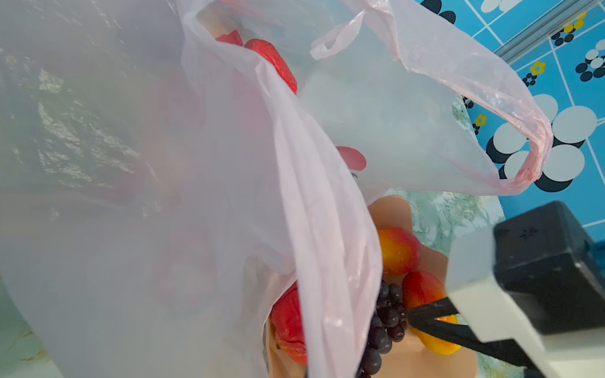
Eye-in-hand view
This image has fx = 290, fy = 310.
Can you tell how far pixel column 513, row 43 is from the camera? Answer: 26.7 inches
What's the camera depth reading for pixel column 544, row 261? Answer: 3.3 inches
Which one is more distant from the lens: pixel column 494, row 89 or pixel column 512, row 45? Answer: pixel column 512, row 45
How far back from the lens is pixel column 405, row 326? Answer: 12.0 inches
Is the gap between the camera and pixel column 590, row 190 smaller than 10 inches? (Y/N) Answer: N
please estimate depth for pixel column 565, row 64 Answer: 24.0 inches
